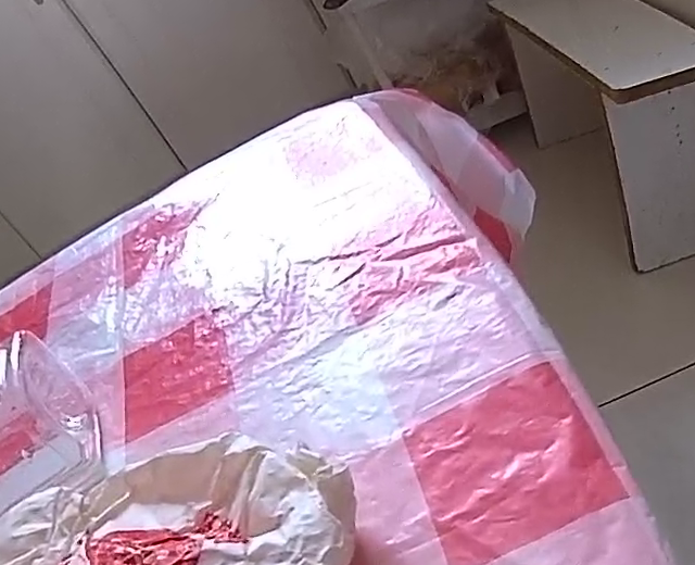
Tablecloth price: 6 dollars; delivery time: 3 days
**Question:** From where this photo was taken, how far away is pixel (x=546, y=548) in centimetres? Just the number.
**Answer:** 16.4

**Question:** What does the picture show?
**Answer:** It shows a table with a red and white checkered plastic cloth, holding a clear container and a crumpled bag, with a low white stool or bench on the floor nearby.

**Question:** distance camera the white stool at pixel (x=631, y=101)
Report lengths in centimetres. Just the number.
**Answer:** 65.4

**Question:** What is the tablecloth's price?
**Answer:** 6 dollars

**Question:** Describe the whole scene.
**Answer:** A table covered with a shiny, wrinkled red, pink and white checkered cloth fills most of the view, with bright light glaring off it. A clear transparent container and a crumpled pale bag with something red are at the lower left. Behind the table are pale panels, a tiled floor and a low white stool or bench.

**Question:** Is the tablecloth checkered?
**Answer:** Yes, it is checkered.

